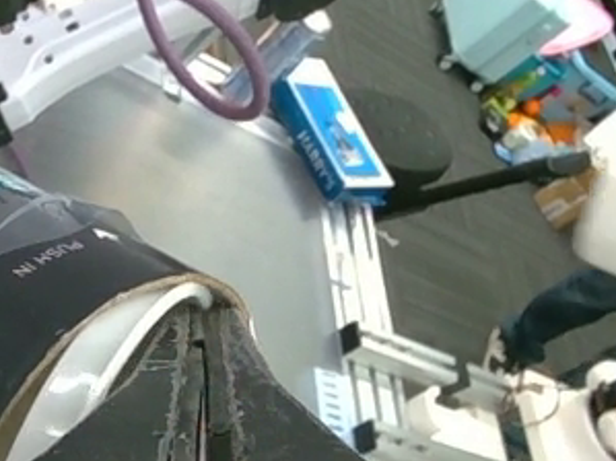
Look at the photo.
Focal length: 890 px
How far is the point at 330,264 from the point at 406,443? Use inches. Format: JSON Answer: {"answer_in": 8.2}
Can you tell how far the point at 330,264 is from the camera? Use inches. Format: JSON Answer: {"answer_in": 38.5}
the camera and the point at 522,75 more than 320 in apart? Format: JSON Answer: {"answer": false}
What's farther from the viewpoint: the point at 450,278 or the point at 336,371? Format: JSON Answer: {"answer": "point at 450,278"}
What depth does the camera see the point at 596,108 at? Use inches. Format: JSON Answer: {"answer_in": 164.0}
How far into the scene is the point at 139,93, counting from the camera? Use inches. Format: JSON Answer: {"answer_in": 35.4}
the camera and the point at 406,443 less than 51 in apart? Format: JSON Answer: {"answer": true}
